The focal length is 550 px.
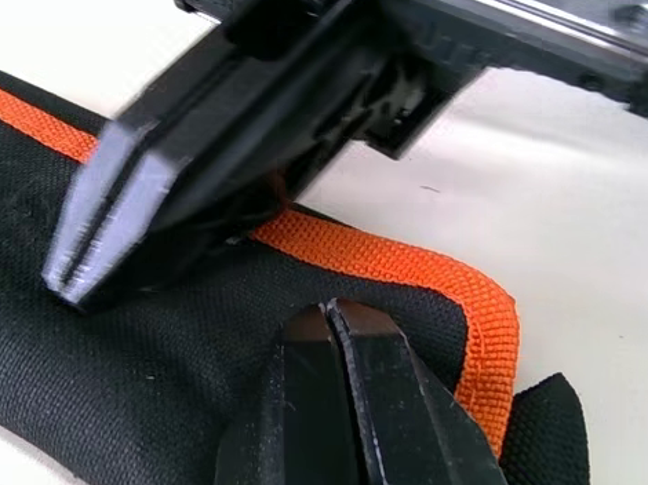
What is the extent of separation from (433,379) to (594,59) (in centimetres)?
5.7

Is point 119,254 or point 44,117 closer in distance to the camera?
point 119,254

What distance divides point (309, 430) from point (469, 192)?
117mm

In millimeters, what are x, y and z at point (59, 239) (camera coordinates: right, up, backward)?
(-47, 1, -93)

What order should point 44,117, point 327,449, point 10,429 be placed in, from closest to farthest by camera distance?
point 327,449, point 10,429, point 44,117

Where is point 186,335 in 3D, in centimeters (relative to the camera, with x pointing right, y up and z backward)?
(-2.5, -1.7, -9.5)

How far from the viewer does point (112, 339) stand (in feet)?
0.298

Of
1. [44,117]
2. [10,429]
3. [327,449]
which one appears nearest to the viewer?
[327,449]

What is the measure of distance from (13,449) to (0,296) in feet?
0.093

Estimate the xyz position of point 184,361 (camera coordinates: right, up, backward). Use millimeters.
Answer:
(-24, -20, -90)

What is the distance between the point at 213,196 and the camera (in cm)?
8.8

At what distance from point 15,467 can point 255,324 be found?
0.050 m

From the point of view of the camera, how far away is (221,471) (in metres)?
0.060

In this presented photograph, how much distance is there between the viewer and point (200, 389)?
0.086m

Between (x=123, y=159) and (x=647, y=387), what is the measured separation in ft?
0.412

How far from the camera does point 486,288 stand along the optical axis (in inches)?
4.35

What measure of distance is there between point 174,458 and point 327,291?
45mm

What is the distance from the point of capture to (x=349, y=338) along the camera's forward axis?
77 millimetres

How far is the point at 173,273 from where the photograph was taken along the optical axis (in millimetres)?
102

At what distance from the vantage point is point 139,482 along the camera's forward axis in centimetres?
7.7

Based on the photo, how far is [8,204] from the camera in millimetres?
106

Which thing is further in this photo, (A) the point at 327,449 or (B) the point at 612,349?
(B) the point at 612,349

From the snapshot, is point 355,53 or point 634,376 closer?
point 355,53
